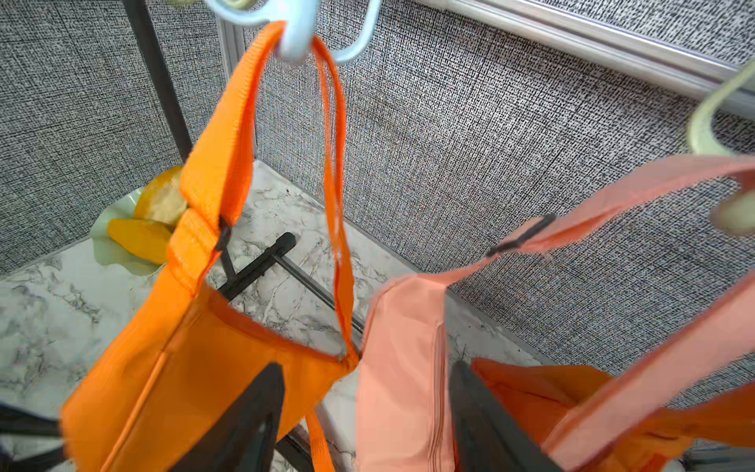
Measured at the fingertips, my distance to the orange webbing strap at [318, 445] is 14.6 inches.
